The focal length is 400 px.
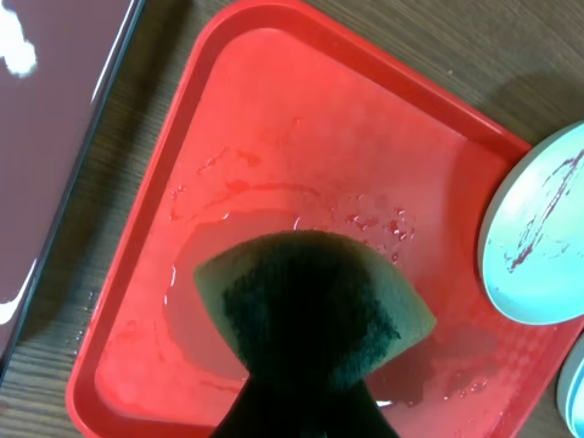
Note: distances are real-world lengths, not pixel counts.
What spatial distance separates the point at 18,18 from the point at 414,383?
14.52 inches

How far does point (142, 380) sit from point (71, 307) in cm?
6.9

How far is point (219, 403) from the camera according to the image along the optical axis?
0.953 ft

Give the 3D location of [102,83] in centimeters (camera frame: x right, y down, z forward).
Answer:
(-9.9, -7.1, 21.0)

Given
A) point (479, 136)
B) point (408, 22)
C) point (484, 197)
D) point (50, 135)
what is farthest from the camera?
point (484, 197)

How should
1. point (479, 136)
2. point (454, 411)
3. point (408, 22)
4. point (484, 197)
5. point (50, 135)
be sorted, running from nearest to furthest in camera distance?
point (50, 135) < point (408, 22) < point (479, 136) < point (484, 197) < point (454, 411)

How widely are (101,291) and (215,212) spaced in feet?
0.262

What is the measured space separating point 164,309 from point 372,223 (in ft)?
0.497

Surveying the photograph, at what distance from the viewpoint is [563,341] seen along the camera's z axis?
367 mm

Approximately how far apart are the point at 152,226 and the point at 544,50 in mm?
300

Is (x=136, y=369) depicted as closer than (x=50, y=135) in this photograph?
No

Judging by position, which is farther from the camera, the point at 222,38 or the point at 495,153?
the point at 495,153

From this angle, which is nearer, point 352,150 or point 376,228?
point 352,150

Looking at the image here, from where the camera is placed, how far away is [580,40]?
0.935 feet

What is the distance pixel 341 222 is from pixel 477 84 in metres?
0.137

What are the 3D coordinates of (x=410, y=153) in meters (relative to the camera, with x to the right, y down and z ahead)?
(0.083, -0.045, 0.271)

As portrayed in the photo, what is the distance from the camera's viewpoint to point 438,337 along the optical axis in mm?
331

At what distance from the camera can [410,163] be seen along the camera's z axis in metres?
0.274

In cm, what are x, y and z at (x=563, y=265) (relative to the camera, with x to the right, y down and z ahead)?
(23.8, 4.1, 33.3)

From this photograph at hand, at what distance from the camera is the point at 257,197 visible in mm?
252

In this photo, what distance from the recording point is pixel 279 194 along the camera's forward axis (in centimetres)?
25.4

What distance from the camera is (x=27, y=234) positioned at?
22.2 centimetres

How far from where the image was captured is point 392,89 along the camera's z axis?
25.1 centimetres
